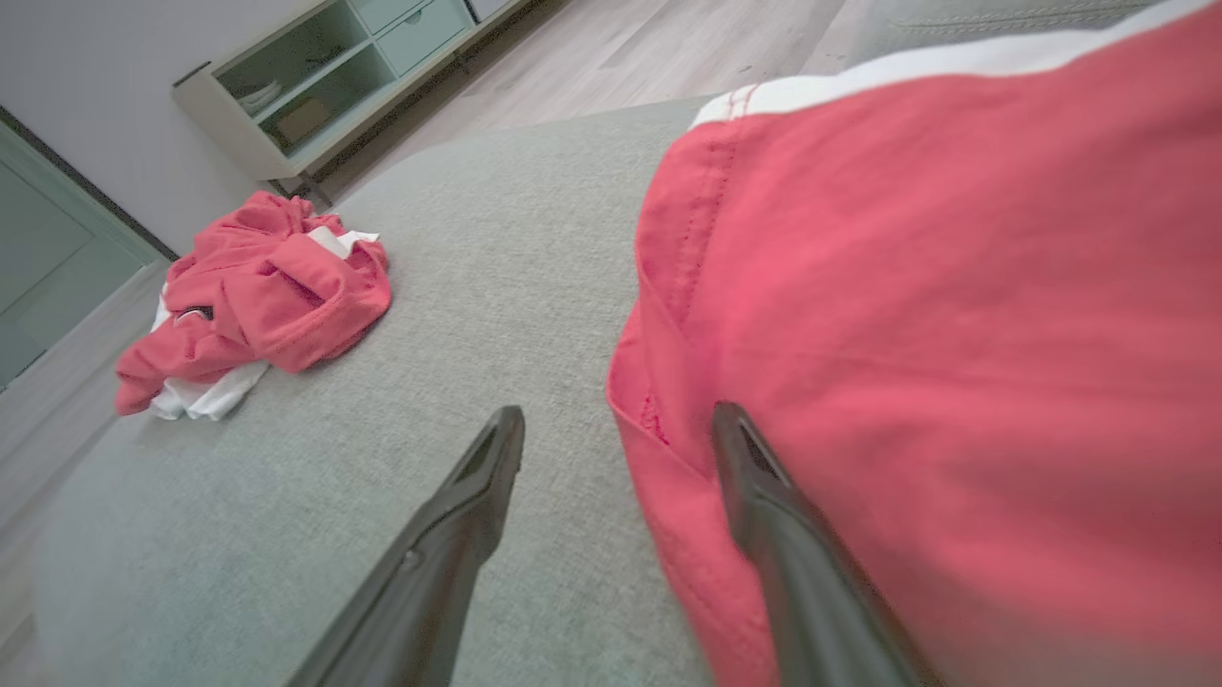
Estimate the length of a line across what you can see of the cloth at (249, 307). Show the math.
Physical size ~ 17.3 cm
Edge pixels: (115, 402), (354, 234)
Apparent size = sqrt((354 - 115)**2 + (402 - 234)**2) = 292 px
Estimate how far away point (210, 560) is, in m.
0.189
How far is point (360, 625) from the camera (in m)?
0.061
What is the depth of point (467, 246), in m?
0.252
